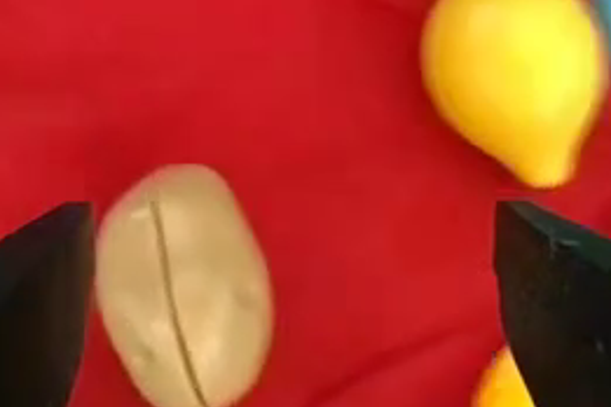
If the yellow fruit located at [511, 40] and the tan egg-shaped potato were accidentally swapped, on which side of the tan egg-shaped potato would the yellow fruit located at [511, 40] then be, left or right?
left
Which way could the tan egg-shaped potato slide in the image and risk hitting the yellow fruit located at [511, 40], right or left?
right
